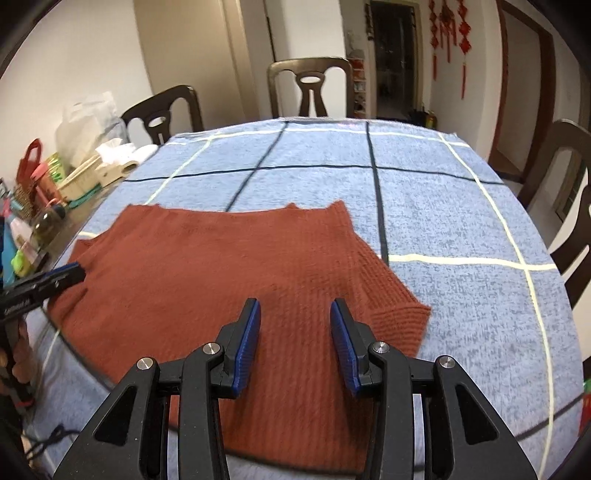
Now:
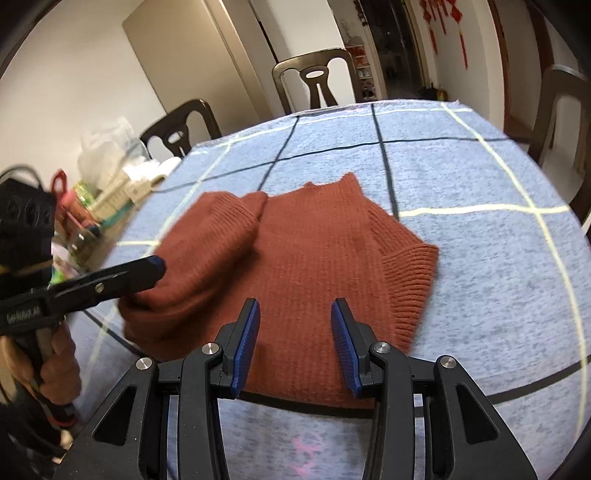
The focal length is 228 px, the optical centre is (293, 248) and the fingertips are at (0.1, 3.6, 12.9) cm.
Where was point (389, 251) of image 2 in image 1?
[378, 306]
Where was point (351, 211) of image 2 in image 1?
[338, 250]
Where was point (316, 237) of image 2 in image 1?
[297, 277]
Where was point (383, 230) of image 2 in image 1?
[372, 278]
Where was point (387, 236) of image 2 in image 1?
[376, 285]
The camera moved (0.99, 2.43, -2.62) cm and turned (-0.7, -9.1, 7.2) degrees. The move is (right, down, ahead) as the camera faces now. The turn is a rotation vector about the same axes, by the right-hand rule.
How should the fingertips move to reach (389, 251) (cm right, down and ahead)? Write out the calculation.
In image 1: (378, 306)
Lens distortion: too large to triangulate
Depth ≈ 14.7 cm
Right of the camera ≈ 6.6 cm
Down from the camera ≈ 0.2 cm
Offset = (right, down, depth) − fingertips = (6.6, 0.2, 14.7) − (0.1, 3.6, 12.9) = (6.5, -3.4, 1.8) cm
Between the fingers? no
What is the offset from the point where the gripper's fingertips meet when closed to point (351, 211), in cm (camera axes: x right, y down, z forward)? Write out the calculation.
In image 1: (338, 250)
Lens distortion: small
Without the rotation = (338, 250) rotated by (0.7, 9.1, -7.2) degrees = (377, 239)
Parallax in y = 239 − 211 = 28 px
Pixels from centre = 239 − 248 = -9 px
Depth = (focal length × move down − pixels from centre × move ahead) ÷ parallax = (228 × 2.43 − (-9) × (-2.62)) ÷ 28 = (554.04 − 23.58) ÷ 28 = 530.46 ÷ 28 = 18.9 cm
Right of the camera = (x − centre x) × depth ÷ focal length = (351 − 293) × 18.9 ÷ 228 = 4.8 cm
Down from the camera = (y − centre y) × depth ÷ focal length = (211 − 248) × 18.9 ÷ 228 = -3.1 cm
Offset = (right, down, depth) − fingertips = (4.8, -3.1, 18.9) − (0.1, 3.6, 12.9) = (4.7, -6.7, 6.0) cm
Between the fingers? no
